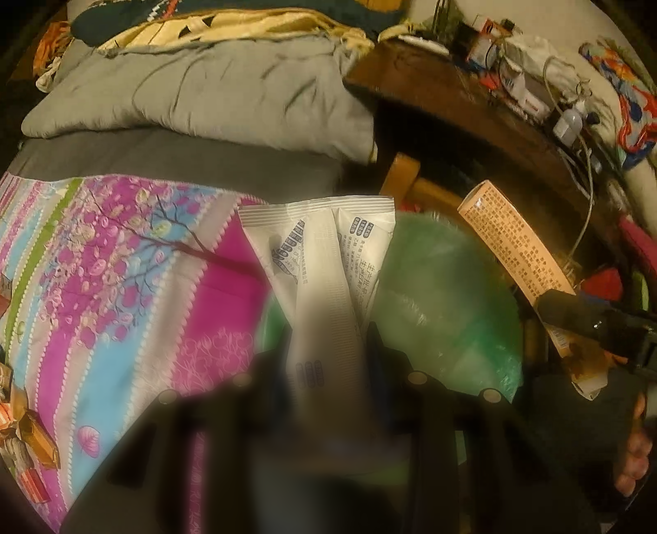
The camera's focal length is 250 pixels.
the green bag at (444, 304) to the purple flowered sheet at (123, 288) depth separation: 8 centimetres
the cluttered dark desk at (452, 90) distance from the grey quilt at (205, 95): 41 centimetres
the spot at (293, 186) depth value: 31 centimetres
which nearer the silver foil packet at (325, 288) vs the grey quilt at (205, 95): The silver foil packet
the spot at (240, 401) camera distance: 7 centimetres
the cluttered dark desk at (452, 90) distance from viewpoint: 32 centimetres
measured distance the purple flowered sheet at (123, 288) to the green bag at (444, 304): 38 centimetres
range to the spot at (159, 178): 28 centimetres
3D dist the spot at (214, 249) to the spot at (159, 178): 17 centimetres
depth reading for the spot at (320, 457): 8 centimetres
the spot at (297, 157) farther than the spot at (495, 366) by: 12 centimetres
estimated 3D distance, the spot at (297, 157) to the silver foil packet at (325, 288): 29 centimetres
